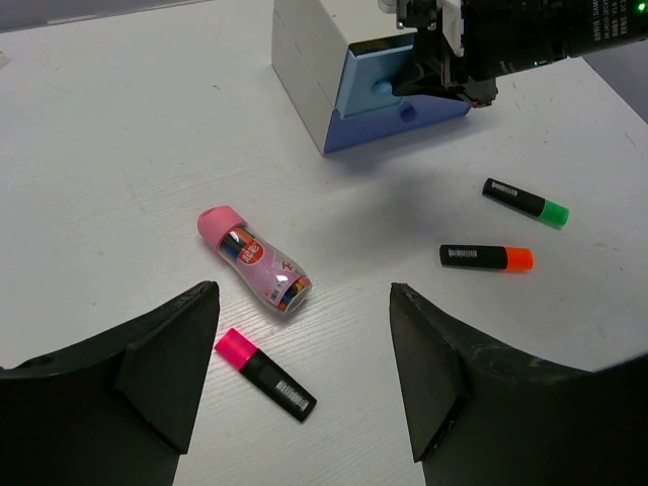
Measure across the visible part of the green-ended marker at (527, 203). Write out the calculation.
Real span ≈ 10.7 cm
Edges: (484, 185), (566, 220)
Apparent span = sqrt((566 - 484)^2 + (220 - 185)^2) = 89 px
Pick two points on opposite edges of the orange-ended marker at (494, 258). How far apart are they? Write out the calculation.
Real span ≈ 10.9 cm
Edges: (439, 256), (533, 260)
Apparent span = sqrt((533 - 439)^2 + (260 - 256)^2) = 94 px
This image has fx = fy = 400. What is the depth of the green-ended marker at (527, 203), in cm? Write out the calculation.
Distance from the camera = focal length * real span / apparent span = 400 * 10.7 / 89 = 48.1 cm
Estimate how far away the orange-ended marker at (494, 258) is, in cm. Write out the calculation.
Distance from the camera = focal length * real span / apparent span = 400 * 10.9 / 94 = 46.4 cm
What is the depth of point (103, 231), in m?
0.411
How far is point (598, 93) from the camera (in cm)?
61.6
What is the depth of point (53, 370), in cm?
6.7
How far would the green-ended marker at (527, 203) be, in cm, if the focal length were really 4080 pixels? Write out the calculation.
Distance from the camera = focal length * real span / apparent span = 4080 * 10.7 / 89 = 490.5 cm
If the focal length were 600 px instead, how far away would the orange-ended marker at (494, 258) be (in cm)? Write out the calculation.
Distance from the camera = focal length * real span / apparent span = 600 * 10.9 / 94 = 69.6 cm
